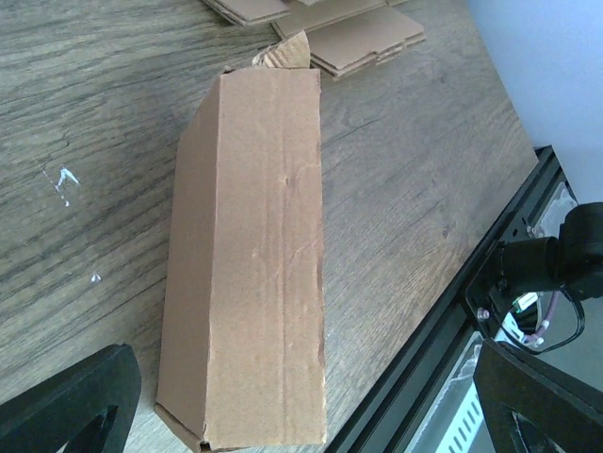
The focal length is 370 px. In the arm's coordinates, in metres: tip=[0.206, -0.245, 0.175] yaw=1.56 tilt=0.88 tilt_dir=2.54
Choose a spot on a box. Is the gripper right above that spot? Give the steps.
Box: pixel (241, 368)
Going straight down, the gripper lands at: (201, 349)
Offset right in the picture ≈ 0.013 m
Offset up in the picture ≈ -0.008 m
Picture right, in the arm's axes = (cos(yaw), sin(yaw)) = (cos(1.56), sin(1.56)) = (0.011, 1.000)
Picture up, in the arm's axes = (-sin(yaw), cos(yaw)) = (-1.000, 0.011)
Move = offset right × picture right + offset up × picture up = 0.013 × (0.011, 1.000) + (-0.008) × (-1.000, 0.011) = (0.008, 0.013) m
Target = tip + move = (0.206, -0.245) + (0.008, 0.013) = (0.214, -0.232) m
Length of the move = √(0.008² + 0.013²) = 0.015 m
Lined up (within 0.02 m)? 0.015 < 0.02, so yes
